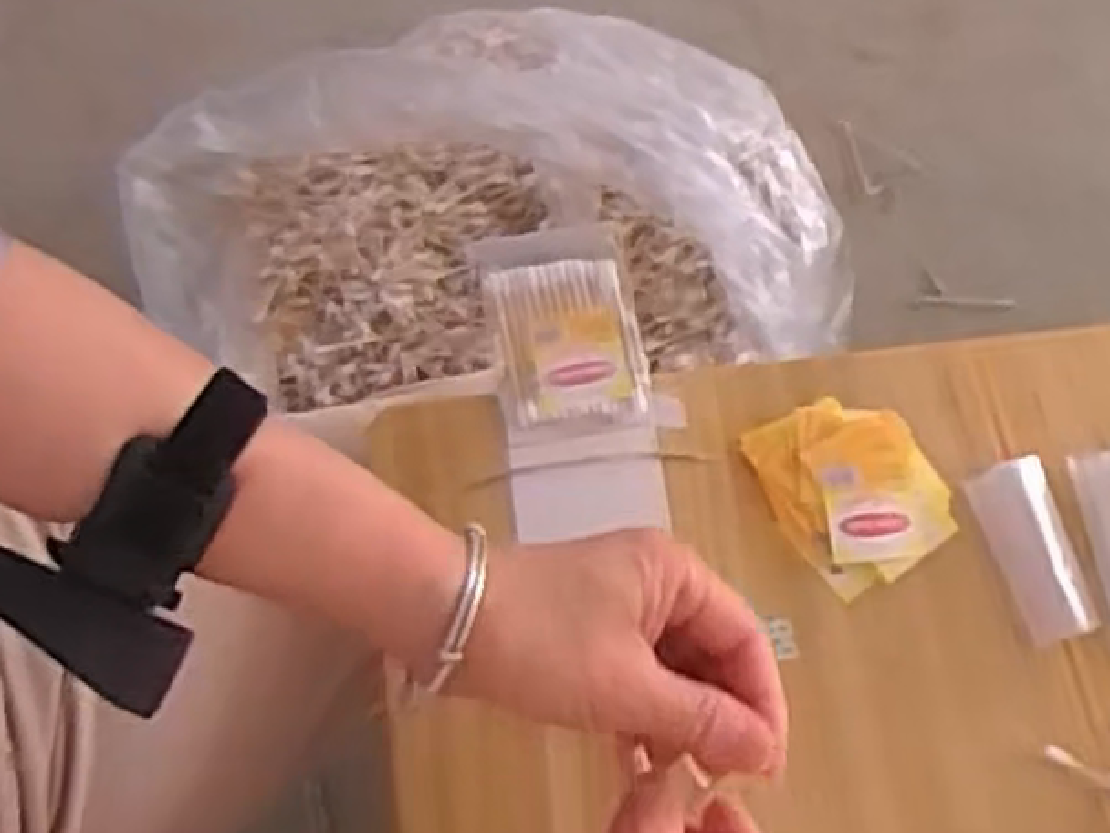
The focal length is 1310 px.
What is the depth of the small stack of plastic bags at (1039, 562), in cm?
50.0
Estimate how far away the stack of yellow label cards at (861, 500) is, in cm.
51.6
